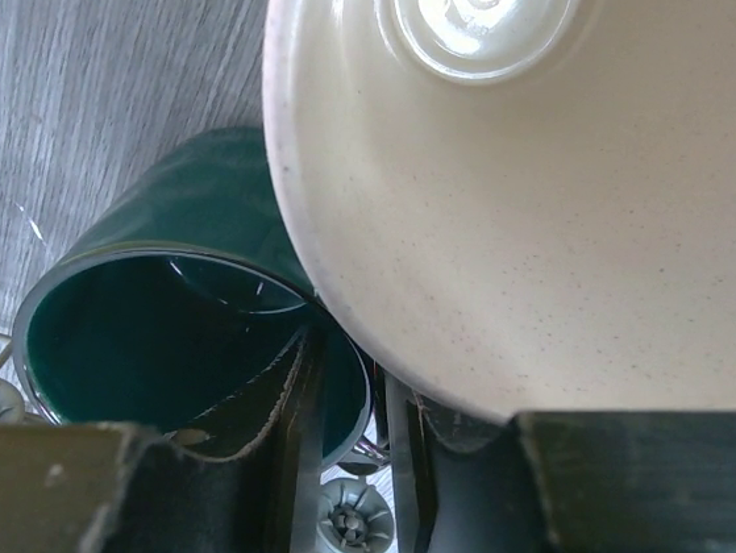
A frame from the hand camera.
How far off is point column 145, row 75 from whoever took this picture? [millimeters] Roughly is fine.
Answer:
166 millimetres
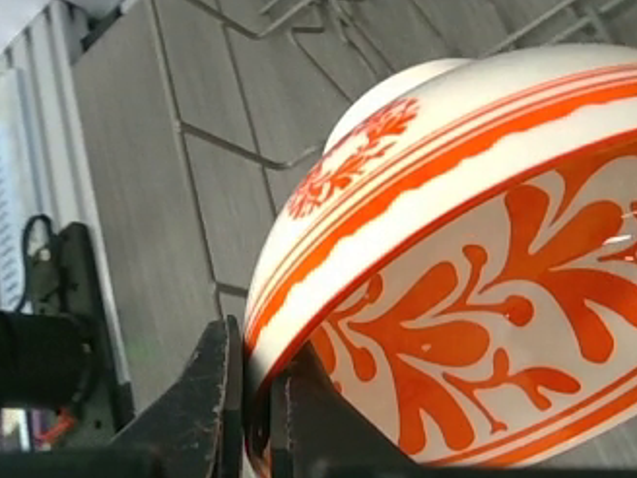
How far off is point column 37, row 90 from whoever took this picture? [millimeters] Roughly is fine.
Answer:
617 millimetres
